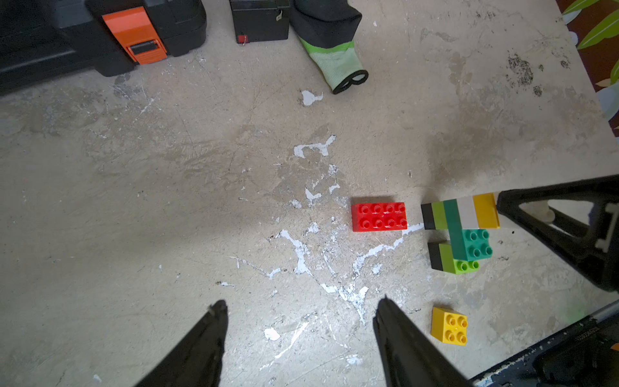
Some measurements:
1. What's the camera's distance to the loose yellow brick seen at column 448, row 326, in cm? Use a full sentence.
The distance from the camera to the loose yellow brick seen at column 448, row 326 is 25.6 cm.
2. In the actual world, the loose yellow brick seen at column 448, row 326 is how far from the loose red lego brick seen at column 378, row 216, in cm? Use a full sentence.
Between the loose yellow brick seen at column 448, row 326 and the loose red lego brick seen at column 378, row 216, the distance is 14.5 cm.
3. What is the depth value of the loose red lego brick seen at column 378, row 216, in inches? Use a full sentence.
The z-distance from the camera to the loose red lego brick seen at column 378, row 216 is 10.3 in.
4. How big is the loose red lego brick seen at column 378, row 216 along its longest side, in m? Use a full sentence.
Measured end to end, the loose red lego brick seen at column 378, row 216 is approximately 0.068 m.
